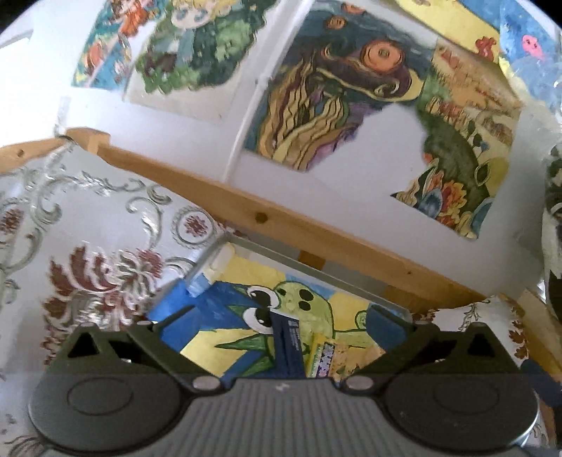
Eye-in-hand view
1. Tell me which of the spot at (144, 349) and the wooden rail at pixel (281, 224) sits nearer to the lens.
The spot at (144, 349)
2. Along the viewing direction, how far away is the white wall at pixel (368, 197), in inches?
18.4 in
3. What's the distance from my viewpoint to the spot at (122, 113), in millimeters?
444 mm
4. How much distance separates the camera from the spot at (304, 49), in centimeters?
38.0 cm
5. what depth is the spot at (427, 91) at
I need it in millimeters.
379 mm
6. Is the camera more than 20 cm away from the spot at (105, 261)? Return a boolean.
True
